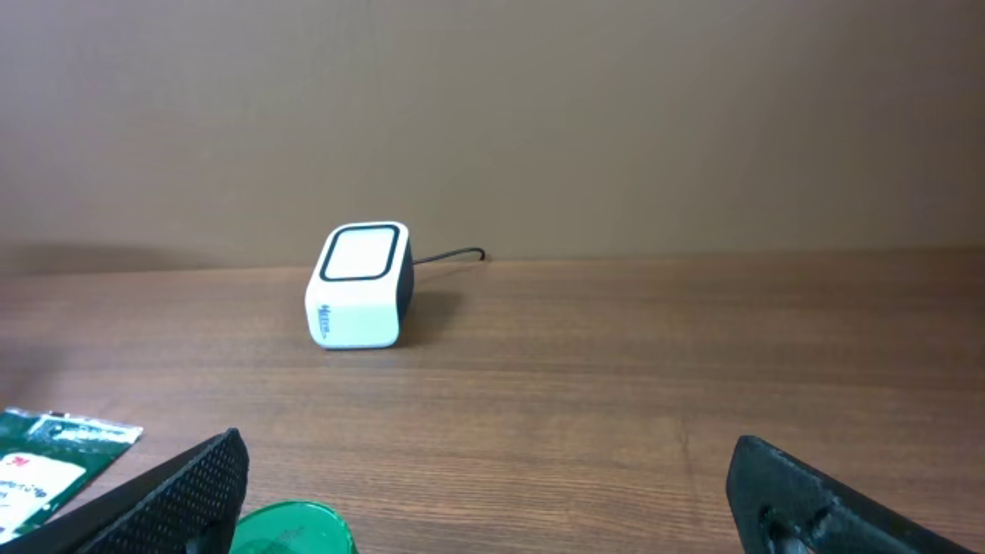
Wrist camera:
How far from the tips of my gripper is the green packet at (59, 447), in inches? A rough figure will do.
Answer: 18 in
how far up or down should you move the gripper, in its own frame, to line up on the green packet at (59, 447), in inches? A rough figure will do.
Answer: down by 8 in
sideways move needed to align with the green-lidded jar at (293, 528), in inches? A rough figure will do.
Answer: left by 3 in
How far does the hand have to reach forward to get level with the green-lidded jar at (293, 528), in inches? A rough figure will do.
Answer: 3 in
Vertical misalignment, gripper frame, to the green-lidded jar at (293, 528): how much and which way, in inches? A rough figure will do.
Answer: down by 4 in
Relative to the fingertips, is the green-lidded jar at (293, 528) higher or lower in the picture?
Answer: lower
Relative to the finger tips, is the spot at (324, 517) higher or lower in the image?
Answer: lower
